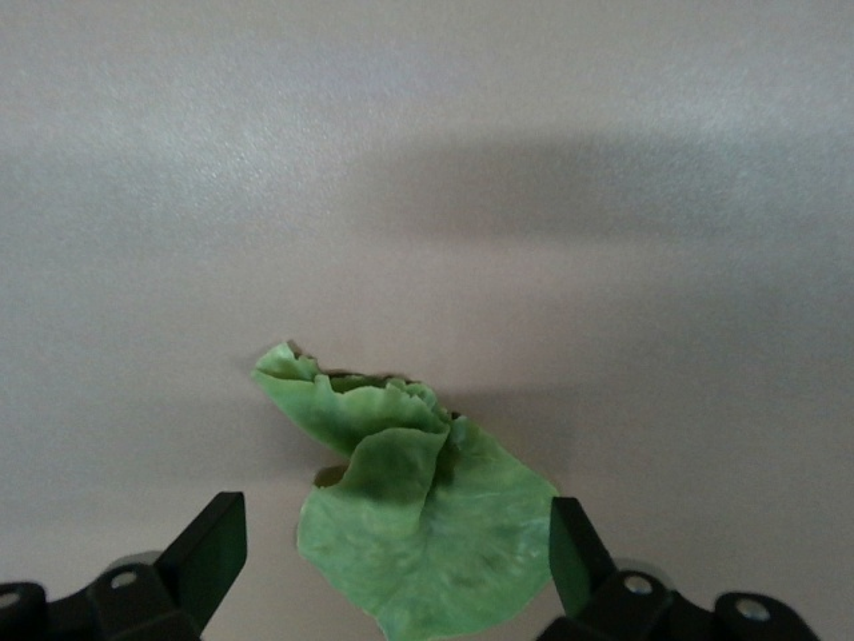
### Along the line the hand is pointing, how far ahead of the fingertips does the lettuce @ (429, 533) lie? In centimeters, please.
3.4

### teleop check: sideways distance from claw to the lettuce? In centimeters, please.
0.9 right

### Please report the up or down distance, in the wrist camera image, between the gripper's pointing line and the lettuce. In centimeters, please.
2.1 down

